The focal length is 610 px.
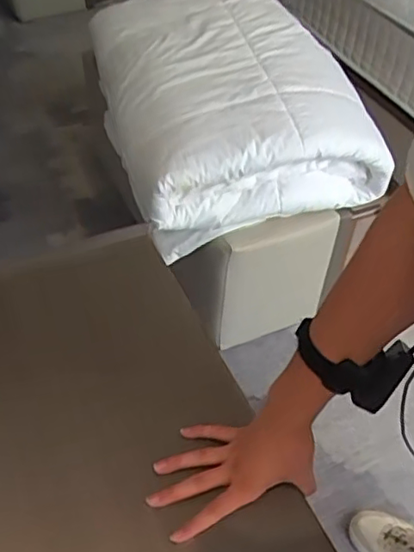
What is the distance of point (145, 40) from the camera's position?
60.17 inches

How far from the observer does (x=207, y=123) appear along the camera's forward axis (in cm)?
131.6

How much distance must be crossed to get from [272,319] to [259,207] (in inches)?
15.29

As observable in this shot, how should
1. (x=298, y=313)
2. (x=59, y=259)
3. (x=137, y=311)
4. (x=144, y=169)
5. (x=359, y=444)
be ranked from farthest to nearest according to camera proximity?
1. (x=298, y=313)
2. (x=359, y=444)
3. (x=144, y=169)
4. (x=137, y=311)
5. (x=59, y=259)

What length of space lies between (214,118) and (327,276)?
1.874ft

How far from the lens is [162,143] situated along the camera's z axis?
1304 mm

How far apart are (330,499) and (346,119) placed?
883 mm

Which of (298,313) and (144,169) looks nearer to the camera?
(144,169)

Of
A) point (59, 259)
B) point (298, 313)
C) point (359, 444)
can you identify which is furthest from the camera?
point (298, 313)

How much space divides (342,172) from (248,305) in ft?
1.369

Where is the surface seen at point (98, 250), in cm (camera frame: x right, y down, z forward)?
(-15.4, -3.6, 88.7)

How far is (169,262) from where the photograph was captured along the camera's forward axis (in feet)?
5.002

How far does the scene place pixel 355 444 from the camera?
5.071ft

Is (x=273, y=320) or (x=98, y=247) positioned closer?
(x=98, y=247)

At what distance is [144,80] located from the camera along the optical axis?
1.420 metres

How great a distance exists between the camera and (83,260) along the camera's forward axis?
878 mm

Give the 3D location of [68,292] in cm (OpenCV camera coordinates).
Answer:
(-19.6, 2.4, 88.2)

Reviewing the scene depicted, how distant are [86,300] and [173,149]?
50.0 cm

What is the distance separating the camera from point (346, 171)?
1429 millimetres

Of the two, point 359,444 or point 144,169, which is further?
point 359,444

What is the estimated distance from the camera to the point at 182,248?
58.98 inches

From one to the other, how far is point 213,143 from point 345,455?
0.838 metres

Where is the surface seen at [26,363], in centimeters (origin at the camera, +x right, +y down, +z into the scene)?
(-25.6, 12.5, 88.2)
